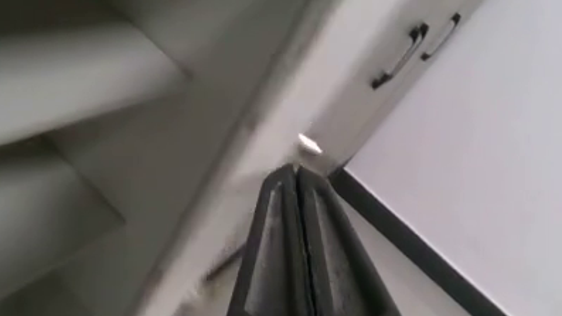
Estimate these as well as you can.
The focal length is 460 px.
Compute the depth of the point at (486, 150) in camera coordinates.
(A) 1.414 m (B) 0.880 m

B

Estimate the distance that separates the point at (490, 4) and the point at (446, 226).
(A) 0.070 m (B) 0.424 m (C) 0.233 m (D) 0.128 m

B

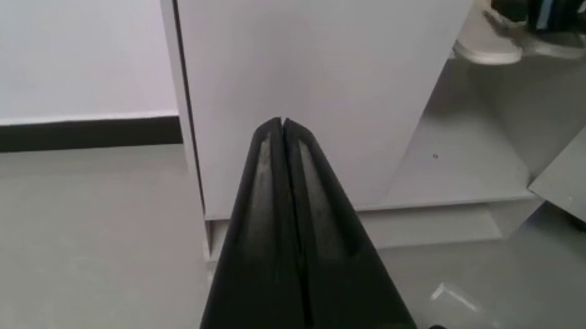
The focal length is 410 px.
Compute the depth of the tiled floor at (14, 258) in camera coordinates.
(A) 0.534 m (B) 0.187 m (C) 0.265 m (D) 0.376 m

A

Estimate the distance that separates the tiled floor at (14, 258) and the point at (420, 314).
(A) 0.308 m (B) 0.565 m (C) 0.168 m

B

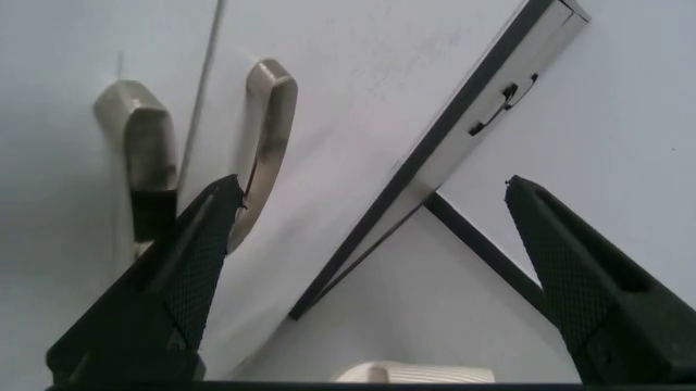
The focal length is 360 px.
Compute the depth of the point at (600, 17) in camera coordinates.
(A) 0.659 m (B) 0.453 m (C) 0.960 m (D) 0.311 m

A

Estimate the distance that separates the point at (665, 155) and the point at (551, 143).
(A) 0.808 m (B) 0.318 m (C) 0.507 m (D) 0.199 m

D

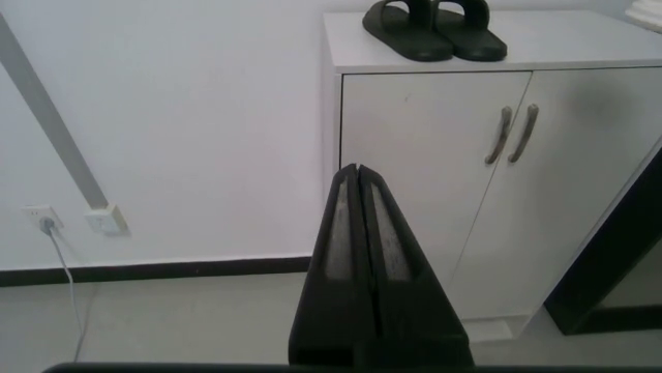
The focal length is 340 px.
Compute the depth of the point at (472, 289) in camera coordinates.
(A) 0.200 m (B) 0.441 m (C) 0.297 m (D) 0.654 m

D

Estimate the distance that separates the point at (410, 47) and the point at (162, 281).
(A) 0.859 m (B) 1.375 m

A

